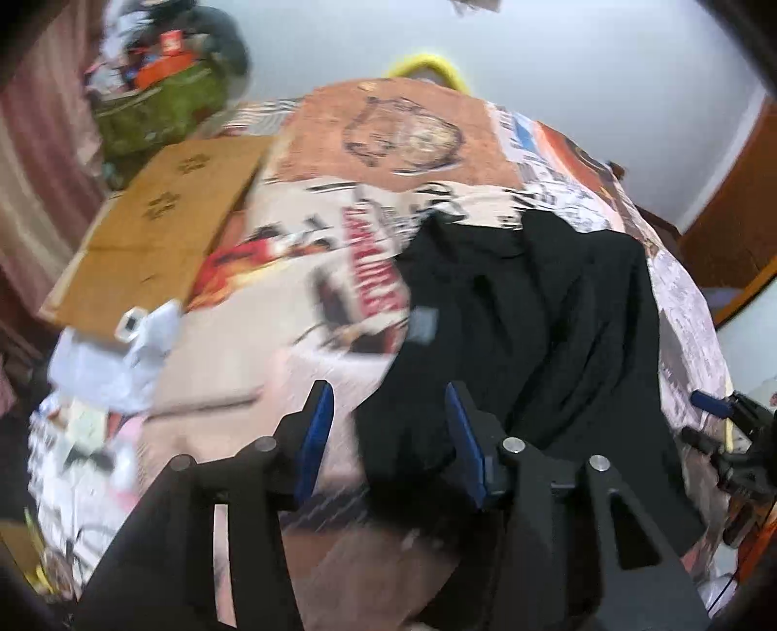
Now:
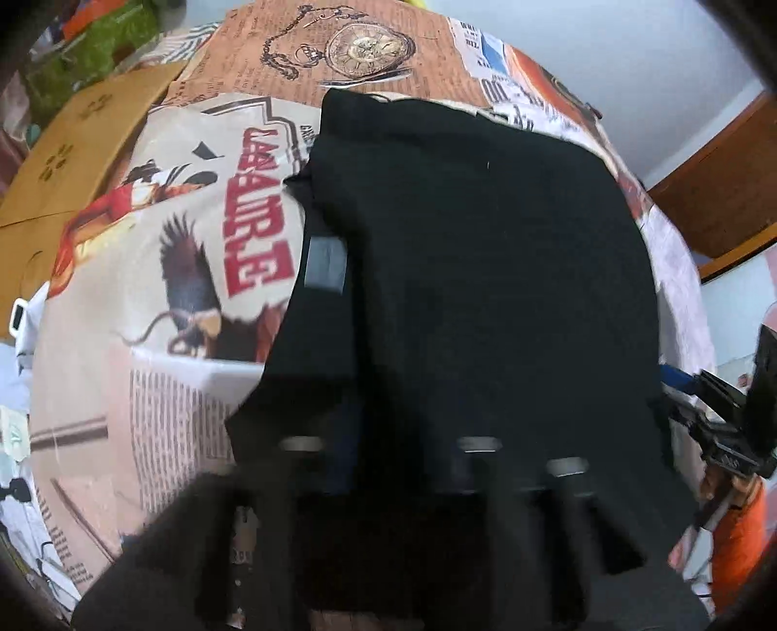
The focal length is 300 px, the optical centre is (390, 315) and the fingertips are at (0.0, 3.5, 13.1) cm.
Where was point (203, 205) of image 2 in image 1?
[332, 261]
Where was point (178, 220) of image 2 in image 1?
[319, 271]
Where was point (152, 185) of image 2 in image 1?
[288, 243]
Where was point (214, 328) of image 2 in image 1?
[353, 337]
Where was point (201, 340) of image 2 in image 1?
[343, 344]
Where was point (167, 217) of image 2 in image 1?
[310, 268]
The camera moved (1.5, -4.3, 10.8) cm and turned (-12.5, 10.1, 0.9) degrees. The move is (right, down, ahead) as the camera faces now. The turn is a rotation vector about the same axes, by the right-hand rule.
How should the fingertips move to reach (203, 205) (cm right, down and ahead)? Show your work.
Match in image 1: (332, 261)
Lens distortion: too large to triangulate
Estimated depth ≈ 15.6 cm
Right of the camera ≈ -12.1 cm
Down from the camera ≈ -7.1 cm
From the fingertips = (right, down, depth) - fingertips = (-12.1, -7.1, 15.6) - (0.0, 3.5, 13.1) = (-12.1, -10.6, 2.5) cm
Would the fingertips close on that exact spot? no
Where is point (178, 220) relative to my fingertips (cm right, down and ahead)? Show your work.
Match in image 1: (319, 271)
Lens distortion: too large to triangulate
Estimated depth ≈ 14.6 cm
Right of the camera ≈ -13.3 cm
Down from the camera ≈ -6.0 cm
From the fingertips = (right, down, depth) - fingertips = (-13.3, -6.0, 14.6) - (0.0, 3.5, 13.1) = (-13.3, -9.5, 1.5) cm
Would the fingertips close on that exact spot? no
